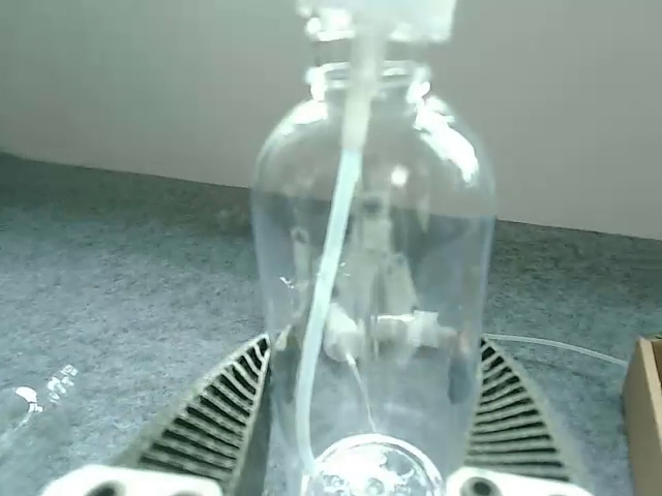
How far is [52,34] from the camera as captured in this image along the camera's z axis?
0.519m

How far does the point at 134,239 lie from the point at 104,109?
0.203 m

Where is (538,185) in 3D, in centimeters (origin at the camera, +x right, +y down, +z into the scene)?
(18.3, -5.9, 44.0)

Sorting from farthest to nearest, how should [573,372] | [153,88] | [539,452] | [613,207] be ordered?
[153,88]
[613,207]
[573,372]
[539,452]

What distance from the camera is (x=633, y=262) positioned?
0.397 metres

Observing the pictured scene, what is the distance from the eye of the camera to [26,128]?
60.3 centimetres

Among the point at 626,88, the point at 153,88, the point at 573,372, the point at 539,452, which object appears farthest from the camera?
the point at 153,88

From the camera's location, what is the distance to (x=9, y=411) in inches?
10.64

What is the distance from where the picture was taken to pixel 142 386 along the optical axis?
0.287m

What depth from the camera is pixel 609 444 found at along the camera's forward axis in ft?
0.819

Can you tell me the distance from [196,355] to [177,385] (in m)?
0.026

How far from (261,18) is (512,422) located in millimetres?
444

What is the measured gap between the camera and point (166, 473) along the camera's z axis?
76 mm

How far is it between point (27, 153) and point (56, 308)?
15.08 inches

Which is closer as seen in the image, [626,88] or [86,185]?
[626,88]

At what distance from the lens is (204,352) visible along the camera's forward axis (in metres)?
0.312

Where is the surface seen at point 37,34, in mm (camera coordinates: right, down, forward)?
(-346, -242, 524)

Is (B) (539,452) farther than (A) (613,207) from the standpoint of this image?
No

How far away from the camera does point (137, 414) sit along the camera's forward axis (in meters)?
0.268

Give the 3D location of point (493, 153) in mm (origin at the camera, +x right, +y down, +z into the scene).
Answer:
(141, -89, 440)

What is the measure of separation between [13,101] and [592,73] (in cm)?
65.2

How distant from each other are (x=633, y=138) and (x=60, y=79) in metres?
0.605

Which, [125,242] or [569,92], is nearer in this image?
[569,92]
